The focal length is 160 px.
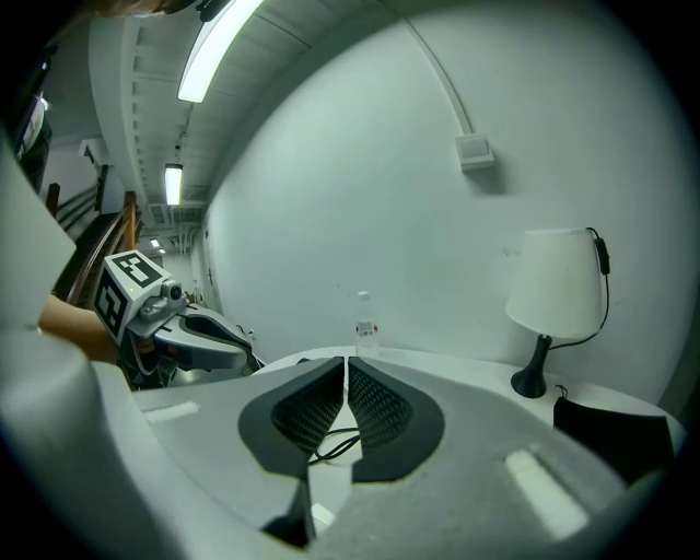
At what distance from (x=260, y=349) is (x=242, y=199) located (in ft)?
4.440

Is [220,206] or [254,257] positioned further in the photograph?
[220,206]

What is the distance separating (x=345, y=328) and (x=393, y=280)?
306 millimetres

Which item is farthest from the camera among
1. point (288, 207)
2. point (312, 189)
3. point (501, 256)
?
point (288, 207)

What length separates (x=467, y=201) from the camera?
13.78 inches

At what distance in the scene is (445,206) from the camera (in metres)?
0.385

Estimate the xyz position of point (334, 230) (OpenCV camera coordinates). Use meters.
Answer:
(-0.060, -0.188, 0.625)

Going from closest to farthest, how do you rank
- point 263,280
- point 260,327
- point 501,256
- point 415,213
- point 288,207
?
point 501,256 → point 415,213 → point 288,207 → point 263,280 → point 260,327

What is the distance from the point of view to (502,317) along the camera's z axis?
33.8cm

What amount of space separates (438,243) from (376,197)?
240mm

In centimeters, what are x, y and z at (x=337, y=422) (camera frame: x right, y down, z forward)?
(-2.6, 30.1, 28.0)

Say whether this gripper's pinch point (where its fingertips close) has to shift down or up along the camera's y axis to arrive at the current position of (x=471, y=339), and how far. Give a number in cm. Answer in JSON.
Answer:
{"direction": "down", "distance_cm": 12.1}

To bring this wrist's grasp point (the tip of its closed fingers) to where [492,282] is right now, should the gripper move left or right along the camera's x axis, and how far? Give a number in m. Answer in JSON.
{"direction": "right", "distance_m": 0.372}

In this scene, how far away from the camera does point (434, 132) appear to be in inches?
13.69

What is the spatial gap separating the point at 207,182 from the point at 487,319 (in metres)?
3.459

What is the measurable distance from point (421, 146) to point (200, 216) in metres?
4.079

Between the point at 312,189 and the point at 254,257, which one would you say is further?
the point at 254,257

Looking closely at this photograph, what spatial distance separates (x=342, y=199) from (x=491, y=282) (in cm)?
54.3

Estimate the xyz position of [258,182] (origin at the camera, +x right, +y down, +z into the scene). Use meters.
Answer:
(-0.617, -0.655, 0.947)

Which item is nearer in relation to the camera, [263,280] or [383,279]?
[383,279]

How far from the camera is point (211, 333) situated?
0.183m

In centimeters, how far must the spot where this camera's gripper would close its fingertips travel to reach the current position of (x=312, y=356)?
50.7

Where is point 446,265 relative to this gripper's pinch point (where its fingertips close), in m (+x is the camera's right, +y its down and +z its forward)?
(0.272, -0.090, 0.307)

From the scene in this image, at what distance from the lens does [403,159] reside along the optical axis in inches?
16.57

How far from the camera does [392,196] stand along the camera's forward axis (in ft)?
1.534

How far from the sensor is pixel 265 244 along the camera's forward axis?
3.214 ft

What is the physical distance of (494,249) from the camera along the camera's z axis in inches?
13.05
